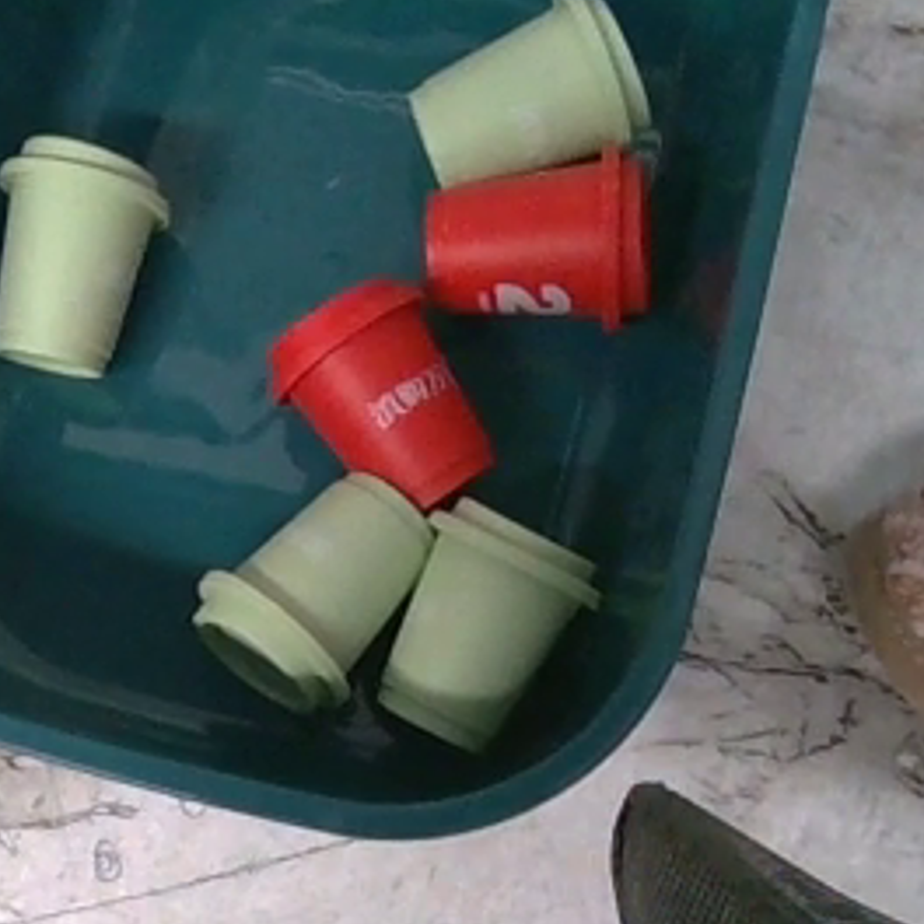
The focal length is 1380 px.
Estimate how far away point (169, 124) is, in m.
0.313
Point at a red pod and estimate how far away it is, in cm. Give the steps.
Position in the image: (362, 362)
Edges: (327, 305), (425, 510)
Apparent size = sqrt((425 - 327)^2 + (510 - 305)^2) = 227 px
Physical size: about 4.4 cm
Distance = focal length * physical size / apparent size = 1380 * 4.4 / 227 = 26.7 cm
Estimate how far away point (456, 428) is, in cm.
26.9
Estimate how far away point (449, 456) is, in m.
0.268
